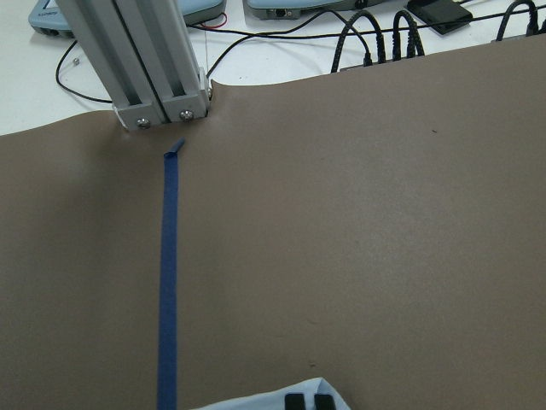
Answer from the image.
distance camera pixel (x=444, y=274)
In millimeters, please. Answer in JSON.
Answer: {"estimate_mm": 216}
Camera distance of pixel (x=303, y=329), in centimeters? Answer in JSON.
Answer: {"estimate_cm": 20.9}
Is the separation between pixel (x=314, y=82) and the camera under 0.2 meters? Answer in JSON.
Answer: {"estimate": false}
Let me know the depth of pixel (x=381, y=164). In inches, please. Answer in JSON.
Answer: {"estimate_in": 10.4}
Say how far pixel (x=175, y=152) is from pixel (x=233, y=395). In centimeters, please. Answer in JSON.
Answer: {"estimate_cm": 16.8}
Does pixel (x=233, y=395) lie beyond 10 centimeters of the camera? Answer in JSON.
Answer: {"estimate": true}
